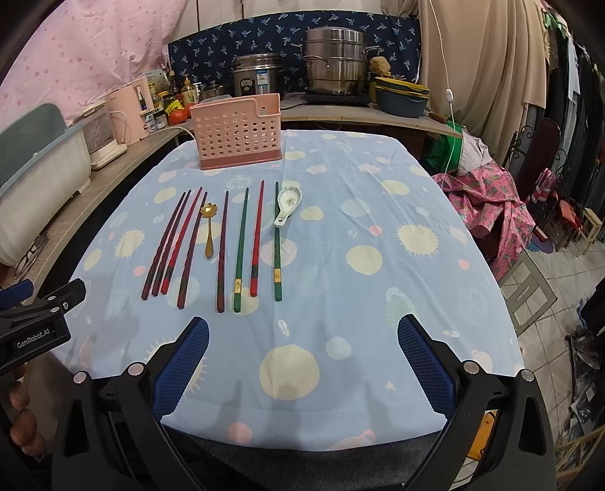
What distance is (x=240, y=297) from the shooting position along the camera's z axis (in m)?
0.242

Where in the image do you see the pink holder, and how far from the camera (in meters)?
(237, 130), 0.415 meters

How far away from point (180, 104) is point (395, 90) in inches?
38.81

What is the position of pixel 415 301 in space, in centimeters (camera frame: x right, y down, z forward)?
(12.3, 5.3, 23.4)

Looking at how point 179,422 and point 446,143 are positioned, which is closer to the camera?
point 179,422

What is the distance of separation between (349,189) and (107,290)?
415 mm

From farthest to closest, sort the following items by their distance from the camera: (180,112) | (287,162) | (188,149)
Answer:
(180,112), (188,149), (287,162)

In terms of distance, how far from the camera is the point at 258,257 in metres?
0.281

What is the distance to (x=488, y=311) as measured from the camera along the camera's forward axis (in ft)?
0.709

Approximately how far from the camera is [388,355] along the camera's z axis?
19.2cm

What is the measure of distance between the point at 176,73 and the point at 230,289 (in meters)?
1.491

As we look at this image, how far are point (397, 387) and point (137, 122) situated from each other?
1.007 m

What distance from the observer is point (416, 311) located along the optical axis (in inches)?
8.89

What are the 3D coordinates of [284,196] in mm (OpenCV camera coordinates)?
(-30, -90, 364)

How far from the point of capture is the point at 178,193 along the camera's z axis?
39.9cm

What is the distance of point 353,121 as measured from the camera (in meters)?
0.694

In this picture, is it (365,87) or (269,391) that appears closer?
(269,391)

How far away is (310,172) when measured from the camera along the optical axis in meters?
0.432
